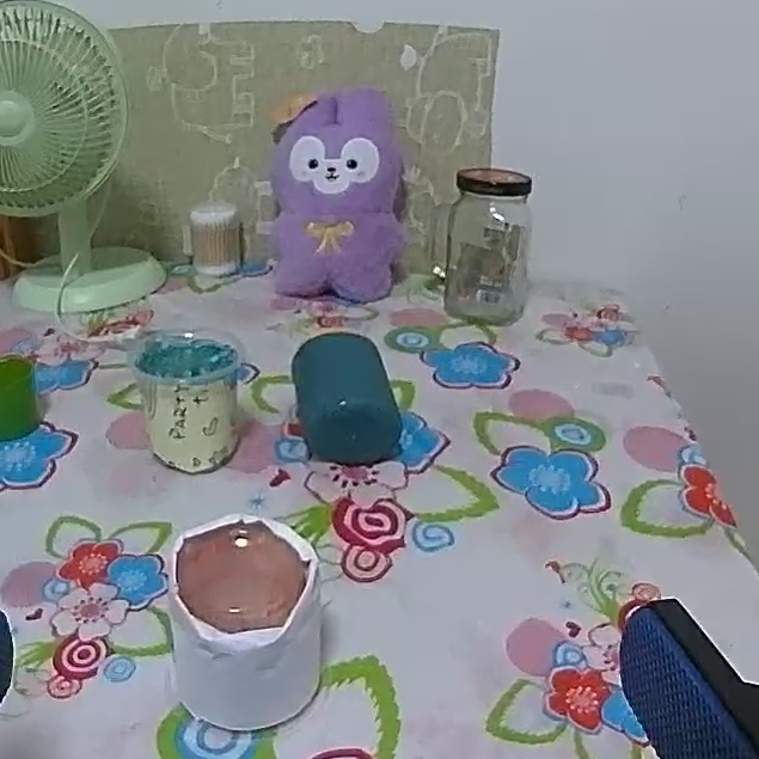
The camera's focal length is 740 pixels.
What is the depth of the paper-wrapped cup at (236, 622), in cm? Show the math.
Physical size ≈ 6.1 cm
Endpoints: (172, 627), (321, 617)
Size in the image = sqrt((321 - 172)^2 + (627 - 617)^2) = 149 px
Depth = focal length * physical size / size in the image = 740 * 6.1 / 149 = 30.3 cm
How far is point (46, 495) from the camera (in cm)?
46.0
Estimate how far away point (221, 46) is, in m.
0.760
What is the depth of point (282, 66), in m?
0.762
